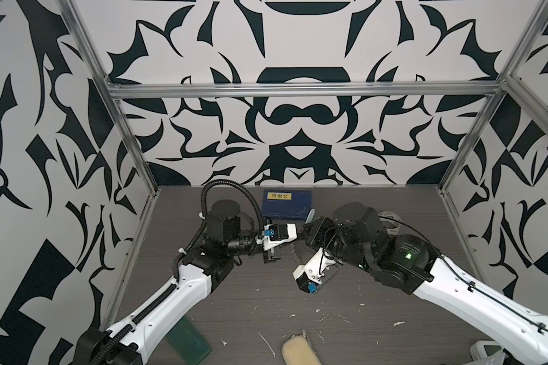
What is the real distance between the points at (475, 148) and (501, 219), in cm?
28.6
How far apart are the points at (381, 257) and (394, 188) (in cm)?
82.2
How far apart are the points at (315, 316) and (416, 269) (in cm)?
50.6
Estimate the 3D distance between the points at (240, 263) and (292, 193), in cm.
54.0
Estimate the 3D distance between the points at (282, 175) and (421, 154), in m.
0.53
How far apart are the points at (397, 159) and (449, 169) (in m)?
0.22
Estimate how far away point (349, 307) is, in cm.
92.1
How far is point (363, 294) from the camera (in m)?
0.95
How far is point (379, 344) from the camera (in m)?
0.85
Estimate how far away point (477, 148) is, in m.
1.08
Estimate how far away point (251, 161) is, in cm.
117.7
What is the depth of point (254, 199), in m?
0.56
